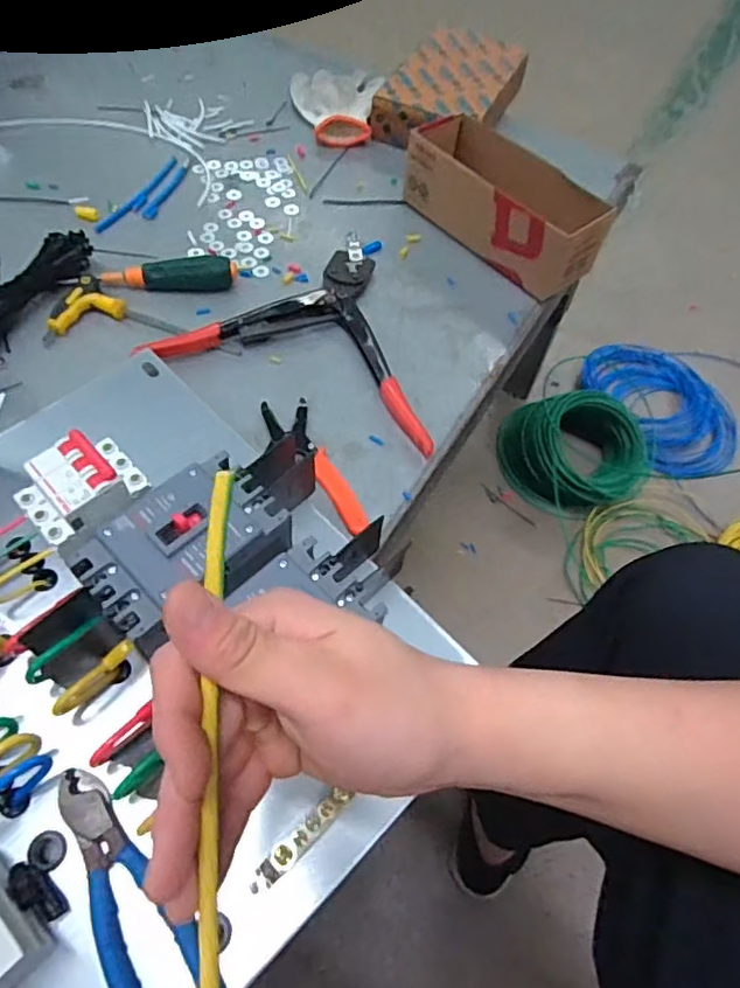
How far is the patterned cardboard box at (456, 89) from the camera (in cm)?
85.0
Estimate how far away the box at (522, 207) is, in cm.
70.8
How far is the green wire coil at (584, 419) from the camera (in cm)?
106.2
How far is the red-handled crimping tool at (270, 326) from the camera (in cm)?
62.9
